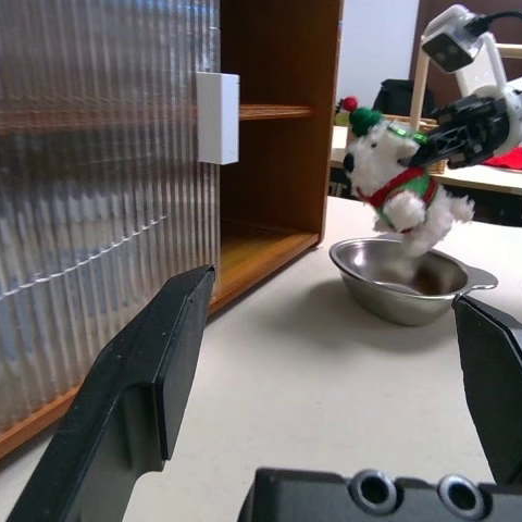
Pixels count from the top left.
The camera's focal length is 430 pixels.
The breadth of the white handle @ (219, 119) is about 27 millimeters.
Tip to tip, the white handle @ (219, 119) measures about 56 millimeters.
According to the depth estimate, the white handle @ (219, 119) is 271 millimeters from the camera.
